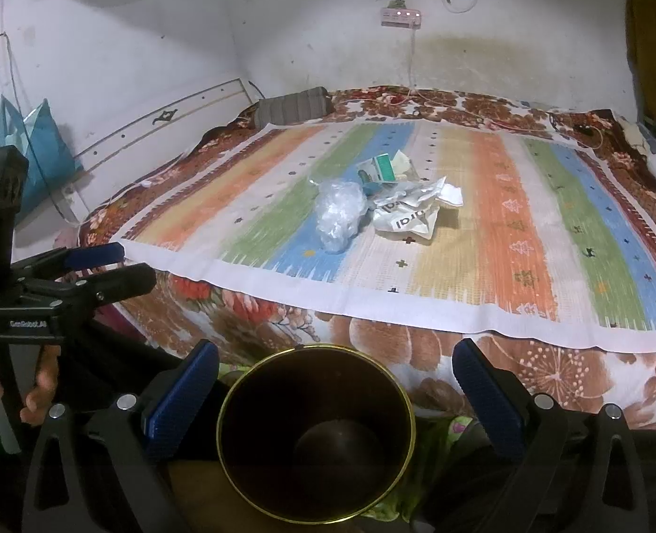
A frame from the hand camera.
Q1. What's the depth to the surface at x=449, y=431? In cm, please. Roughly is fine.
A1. 50 cm.

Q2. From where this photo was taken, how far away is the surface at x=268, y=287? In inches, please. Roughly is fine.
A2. 17 in.

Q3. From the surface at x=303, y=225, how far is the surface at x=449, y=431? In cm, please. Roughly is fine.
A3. 52 cm.

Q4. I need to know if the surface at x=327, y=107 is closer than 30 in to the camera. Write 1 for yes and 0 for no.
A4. 0

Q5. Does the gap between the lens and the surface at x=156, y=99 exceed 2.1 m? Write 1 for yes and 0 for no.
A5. 0

